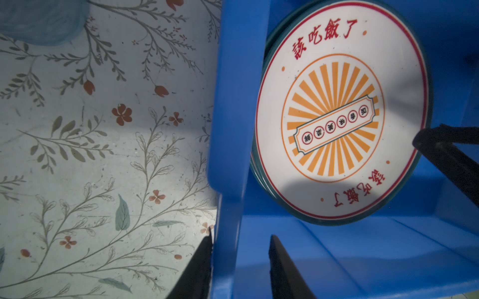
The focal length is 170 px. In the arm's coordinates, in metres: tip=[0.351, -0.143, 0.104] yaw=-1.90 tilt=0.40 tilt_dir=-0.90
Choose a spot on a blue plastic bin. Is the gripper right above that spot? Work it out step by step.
Blue plastic bin: pixel (358, 268)
Spot straight below the gripper: (238, 246)
Gap right in the image ≈ 0.103 m
Gap up in the image ≈ -0.045 m
Image right, in the arm's axes = (cos(yaw), sin(yaw)) = (cos(-1.90), sin(-1.90)) = (-0.323, -0.946)
Image up, in the arm's axes = (-sin(yaw), cos(yaw)) = (0.946, -0.323)
Move = gap right × image right + gap up × image up = 0.103 × (-0.323, -0.946) + (-0.045) × (0.946, -0.323) = (-0.076, -0.083) m
New position = tip + move = (0.351, -0.143) + (-0.076, -0.083) = (0.275, -0.226) m
Distance to move = √((-0.076)² + (-0.083)²) = 0.113 m
Lined up (within 0.02 m)? 0.113 ≥ 0.02, so no
